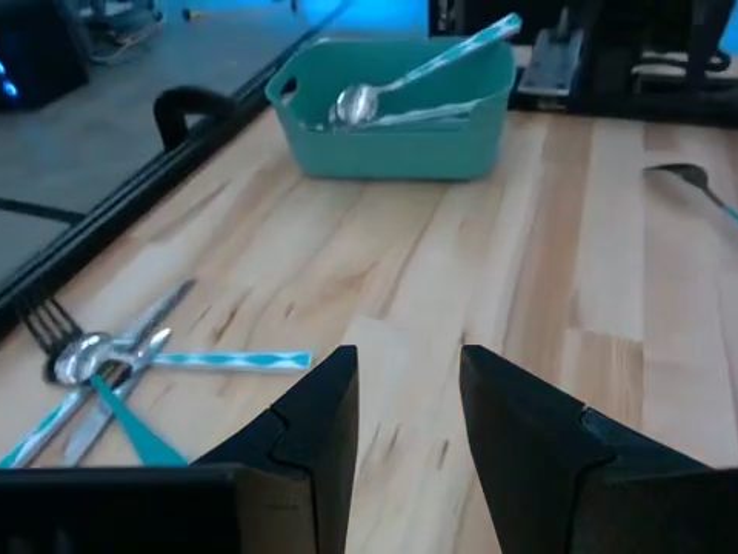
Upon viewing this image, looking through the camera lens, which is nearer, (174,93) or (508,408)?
(508,408)

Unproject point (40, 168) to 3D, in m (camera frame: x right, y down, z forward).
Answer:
(-1.501, -0.496, 2.249)

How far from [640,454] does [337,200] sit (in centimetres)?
38.2

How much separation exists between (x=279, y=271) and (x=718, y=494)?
34.1 cm

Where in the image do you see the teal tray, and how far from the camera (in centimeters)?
(398,100), 47.5 centimeters

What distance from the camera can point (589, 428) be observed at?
0.223 feet

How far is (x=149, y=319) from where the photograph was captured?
0.338 m

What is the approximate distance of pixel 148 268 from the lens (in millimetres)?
381

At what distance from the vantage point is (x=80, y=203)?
2001mm

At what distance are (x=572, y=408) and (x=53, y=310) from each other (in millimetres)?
377

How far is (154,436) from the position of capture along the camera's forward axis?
0.271 meters

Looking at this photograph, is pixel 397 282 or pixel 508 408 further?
pixel 397 282

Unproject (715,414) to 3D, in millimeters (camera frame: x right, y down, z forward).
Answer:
(179, 71, 256)

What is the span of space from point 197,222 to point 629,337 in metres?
0.336

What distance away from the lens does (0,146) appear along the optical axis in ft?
8.061

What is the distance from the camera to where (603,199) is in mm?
398

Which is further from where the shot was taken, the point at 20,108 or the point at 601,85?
the point at 20,108

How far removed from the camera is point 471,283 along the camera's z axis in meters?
0.341
